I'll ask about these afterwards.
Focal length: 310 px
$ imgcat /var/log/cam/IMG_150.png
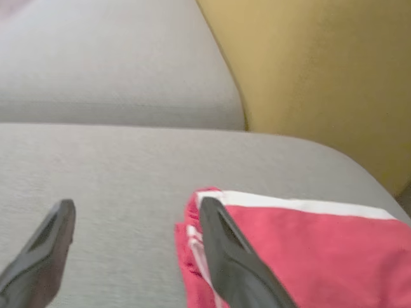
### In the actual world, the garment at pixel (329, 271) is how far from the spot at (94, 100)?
~440 millimetres.

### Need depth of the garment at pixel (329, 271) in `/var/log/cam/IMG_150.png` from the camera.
~199 millimetres.

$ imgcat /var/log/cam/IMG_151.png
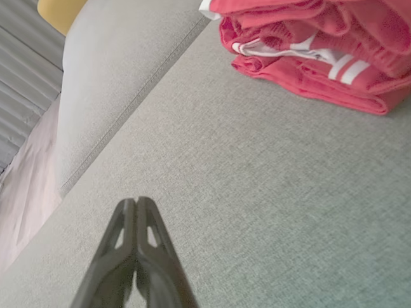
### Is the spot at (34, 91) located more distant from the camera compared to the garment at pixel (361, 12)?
Yes.

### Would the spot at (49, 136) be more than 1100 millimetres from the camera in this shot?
Yes.

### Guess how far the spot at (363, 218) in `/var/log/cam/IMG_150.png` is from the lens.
~236 millimetres.

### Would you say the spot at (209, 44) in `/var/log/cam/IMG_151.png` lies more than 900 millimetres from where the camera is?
No.

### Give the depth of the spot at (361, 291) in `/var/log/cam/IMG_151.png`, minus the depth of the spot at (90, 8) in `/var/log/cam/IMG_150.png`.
-665 millimetres.

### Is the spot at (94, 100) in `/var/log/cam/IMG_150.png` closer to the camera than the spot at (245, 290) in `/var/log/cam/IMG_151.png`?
No.

